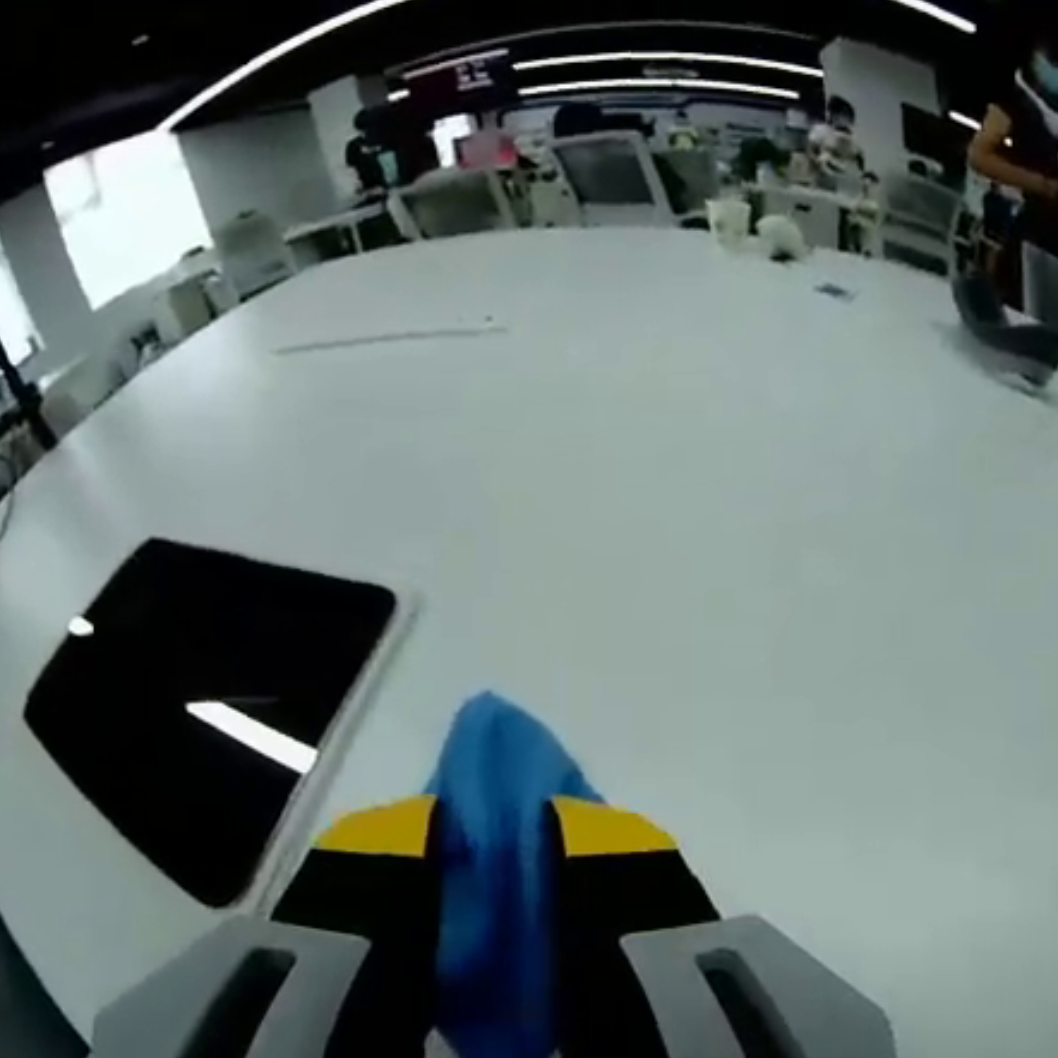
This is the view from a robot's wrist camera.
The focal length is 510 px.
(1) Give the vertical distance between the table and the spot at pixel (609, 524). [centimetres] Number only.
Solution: 0.0
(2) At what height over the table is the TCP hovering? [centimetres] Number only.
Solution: 3.1
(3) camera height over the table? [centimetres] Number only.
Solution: 16.2
